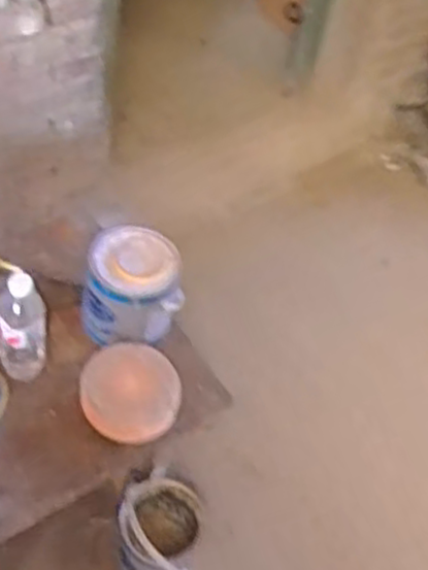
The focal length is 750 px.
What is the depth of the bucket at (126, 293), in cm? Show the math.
Opposite edges: (132, 225), (132, 340)
Actual size ≈ 19.7 cm
Size in the image = 340 - 225 = 115 px
Distance from the camera = focal length * actual size / size in the image = 750 * 19.7 / 115 = 128.5 cm
